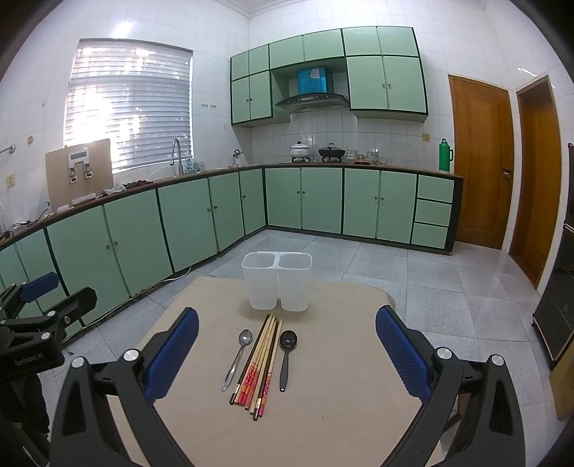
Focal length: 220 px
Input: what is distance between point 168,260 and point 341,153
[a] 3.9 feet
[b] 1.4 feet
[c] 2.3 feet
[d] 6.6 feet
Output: [d]
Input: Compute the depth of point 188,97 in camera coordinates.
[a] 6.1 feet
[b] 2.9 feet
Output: [a]
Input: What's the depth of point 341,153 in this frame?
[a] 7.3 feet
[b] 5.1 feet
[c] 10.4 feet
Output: [a]
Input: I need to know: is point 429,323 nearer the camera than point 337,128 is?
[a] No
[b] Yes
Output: [b]
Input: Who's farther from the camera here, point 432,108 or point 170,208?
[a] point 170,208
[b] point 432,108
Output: [b]
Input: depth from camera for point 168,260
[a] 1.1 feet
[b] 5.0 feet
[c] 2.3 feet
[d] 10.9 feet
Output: [b]
